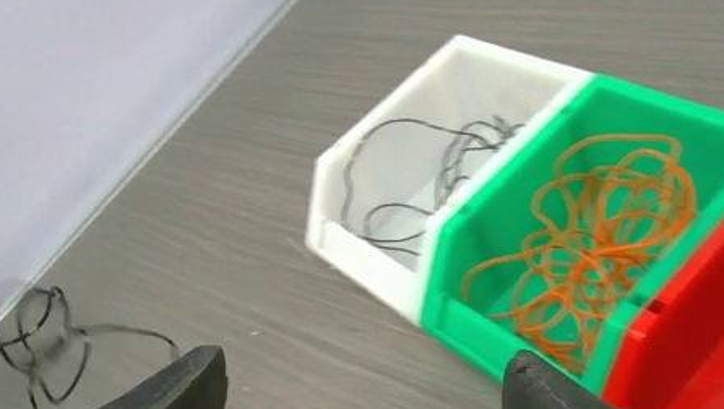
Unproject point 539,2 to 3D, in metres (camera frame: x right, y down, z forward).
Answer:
(0.159, -0.179, 0.645)

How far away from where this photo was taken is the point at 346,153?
0.478 m

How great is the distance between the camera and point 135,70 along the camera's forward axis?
0.803 metres

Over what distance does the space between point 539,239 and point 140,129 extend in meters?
0.541

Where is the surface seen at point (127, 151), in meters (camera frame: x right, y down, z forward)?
(-0.266, -0.058, 0.811)

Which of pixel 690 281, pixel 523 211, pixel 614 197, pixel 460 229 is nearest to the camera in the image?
pixel 690 281

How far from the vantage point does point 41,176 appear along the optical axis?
29.09 inches

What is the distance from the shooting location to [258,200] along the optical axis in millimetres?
606

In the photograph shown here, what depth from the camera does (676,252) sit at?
325 millimetres

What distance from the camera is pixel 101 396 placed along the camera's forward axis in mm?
517

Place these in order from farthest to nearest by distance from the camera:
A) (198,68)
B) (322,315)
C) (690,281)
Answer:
(198,68)
(322,315)
(690,281)

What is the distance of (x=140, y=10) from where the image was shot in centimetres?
79.3

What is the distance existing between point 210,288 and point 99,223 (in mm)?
188

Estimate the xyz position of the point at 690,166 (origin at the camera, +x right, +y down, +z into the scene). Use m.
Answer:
(0.185, -0.021, 0.394)

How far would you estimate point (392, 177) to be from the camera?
51.4cm

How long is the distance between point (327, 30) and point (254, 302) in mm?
350

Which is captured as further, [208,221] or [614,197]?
[208,221]

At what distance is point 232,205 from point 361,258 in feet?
0.647

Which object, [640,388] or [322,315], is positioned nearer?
[640,388]

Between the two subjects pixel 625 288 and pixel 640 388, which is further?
pixel 625 288

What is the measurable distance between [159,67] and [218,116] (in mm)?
145

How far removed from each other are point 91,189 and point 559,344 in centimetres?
57.4

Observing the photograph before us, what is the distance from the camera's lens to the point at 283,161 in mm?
631
